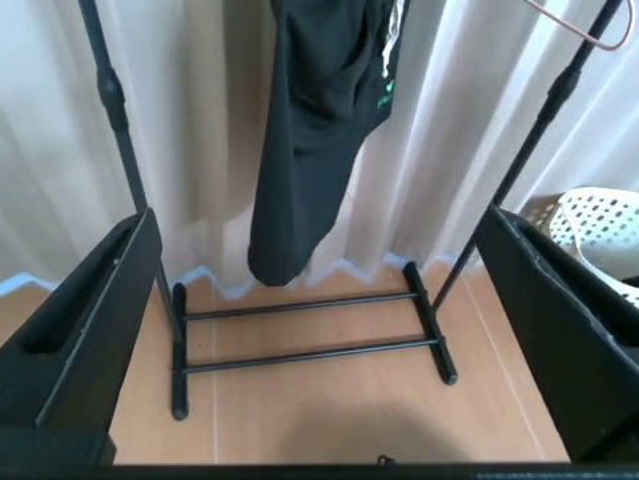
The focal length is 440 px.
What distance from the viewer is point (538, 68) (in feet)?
3.31

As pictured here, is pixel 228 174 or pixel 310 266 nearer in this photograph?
pixel 228 174

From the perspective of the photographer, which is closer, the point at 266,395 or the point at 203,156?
the point at 203,156

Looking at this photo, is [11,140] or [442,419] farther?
[442,419]

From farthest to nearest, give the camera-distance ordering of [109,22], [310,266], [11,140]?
[310,266]
[11,140]
[109,22]

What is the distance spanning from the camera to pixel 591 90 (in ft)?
3.31

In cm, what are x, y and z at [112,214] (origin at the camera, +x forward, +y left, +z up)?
(111.9, 55.2, 7.0)

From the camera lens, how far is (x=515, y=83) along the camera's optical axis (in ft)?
3.08

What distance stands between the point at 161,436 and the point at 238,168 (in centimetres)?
71.6

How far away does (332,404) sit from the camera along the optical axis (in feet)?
3.92

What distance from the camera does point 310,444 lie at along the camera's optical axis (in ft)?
3.68

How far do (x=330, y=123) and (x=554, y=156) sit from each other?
81.7 cm

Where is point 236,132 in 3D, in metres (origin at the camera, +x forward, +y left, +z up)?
(0.943, 0.183, 0.236)

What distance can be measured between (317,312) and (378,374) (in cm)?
26.1

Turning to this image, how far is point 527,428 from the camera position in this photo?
3.991 feet

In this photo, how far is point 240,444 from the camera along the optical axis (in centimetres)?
110.1

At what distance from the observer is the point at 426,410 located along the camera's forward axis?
47.86 inches

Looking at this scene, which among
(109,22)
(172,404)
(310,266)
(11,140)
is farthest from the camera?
(310,266)

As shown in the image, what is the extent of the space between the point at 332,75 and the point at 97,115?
61.7cm

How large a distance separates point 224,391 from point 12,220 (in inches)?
28.31

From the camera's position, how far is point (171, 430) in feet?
3.63

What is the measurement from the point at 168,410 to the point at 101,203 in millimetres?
576

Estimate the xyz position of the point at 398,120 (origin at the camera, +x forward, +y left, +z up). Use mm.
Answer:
(988, -177, 269)
